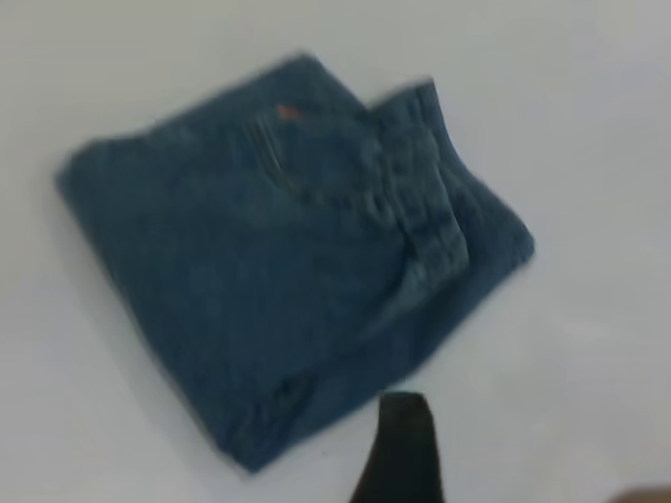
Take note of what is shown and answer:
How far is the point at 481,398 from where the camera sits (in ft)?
1.828

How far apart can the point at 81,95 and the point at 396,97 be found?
23.8cm

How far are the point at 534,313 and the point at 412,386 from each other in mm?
114

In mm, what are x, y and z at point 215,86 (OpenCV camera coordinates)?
(-94, -129, 628)

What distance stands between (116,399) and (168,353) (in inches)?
1.77

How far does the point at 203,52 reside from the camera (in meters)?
0.641

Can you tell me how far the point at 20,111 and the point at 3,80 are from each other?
0.031 meters

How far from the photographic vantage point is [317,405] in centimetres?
50.7

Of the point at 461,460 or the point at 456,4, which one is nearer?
the point at 461,460

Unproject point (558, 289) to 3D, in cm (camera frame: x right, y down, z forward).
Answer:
(16.9, 2.9, 60.8)

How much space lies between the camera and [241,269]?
52.6 cm

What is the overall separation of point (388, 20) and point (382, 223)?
0.721ft

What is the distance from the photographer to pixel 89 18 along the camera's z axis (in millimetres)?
635

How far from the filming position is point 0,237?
0.540 m

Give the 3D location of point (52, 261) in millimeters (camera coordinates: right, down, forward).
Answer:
(-190, 7, 540)

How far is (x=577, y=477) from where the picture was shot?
1.791ft

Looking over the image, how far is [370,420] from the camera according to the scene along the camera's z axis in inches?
21.06

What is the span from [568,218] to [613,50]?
7.44 inches

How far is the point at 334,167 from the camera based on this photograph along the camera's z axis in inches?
22.84
